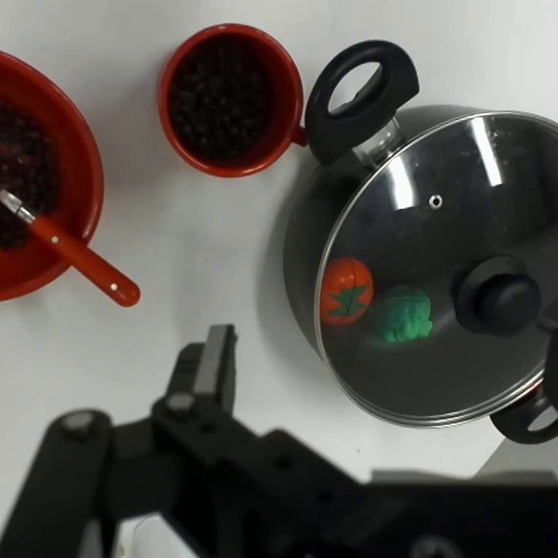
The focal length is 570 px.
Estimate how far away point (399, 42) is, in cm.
44.6
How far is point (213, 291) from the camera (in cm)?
47.7
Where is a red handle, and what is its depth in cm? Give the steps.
Pixel: (116, 285)
Edges: (34, 219), (137, 302)
Size in the image = √((137 - 34)² + (302 - 219)²) = 132 px
Real size ≈ 8.5 cm
Distance from the camera = focal length · real size / size in the image = 570 · 8.5 / 132 = 36.7 cm
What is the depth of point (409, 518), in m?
0.078
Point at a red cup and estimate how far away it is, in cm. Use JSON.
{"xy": [285, 132], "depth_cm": 36.9}
